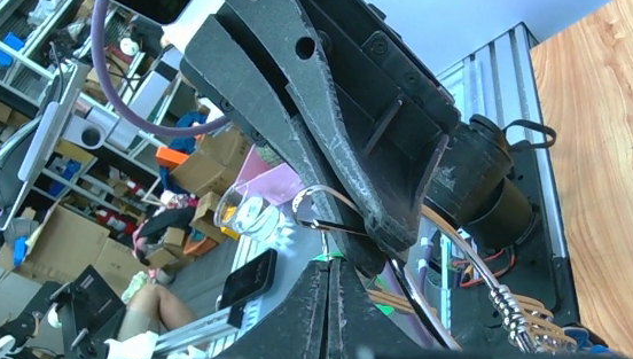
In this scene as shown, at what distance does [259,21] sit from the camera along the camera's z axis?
0.18 meters

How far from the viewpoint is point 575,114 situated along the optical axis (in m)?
0.50

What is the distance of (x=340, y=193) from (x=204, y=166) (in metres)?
2.96

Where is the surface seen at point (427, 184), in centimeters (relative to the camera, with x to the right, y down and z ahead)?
(3.8, 0.2, 16.8)

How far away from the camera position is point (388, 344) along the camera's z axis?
8.1 centimetres

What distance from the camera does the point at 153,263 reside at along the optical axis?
133.78 inches

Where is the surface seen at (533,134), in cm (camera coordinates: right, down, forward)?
(23.1, -4.7, 51.8)

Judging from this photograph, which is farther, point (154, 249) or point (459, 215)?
point (154, 249)

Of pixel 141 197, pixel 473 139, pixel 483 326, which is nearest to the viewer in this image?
pixel 473 139

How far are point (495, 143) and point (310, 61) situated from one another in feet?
0.86

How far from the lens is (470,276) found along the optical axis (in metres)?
0.48

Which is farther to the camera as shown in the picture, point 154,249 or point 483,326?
point 154,249

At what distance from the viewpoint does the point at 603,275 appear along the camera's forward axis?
38.3cm

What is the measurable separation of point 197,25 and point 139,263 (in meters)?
3.80

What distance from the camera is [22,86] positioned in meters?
4.02

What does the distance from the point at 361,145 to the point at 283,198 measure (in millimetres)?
686

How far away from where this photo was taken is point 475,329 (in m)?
0.44

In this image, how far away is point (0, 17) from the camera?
12.635ft

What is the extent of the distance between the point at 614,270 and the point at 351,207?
334mm

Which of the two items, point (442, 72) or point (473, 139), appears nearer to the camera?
point (473, 139)

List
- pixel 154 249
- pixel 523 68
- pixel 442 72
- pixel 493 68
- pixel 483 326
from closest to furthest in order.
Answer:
pixel 483 326, pixel 523 68, pixel 493 68, pixel 442 72, pixel 154 249

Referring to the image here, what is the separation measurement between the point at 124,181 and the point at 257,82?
453.3cm

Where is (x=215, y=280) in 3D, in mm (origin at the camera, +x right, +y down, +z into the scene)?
(-585, 585, 2831)
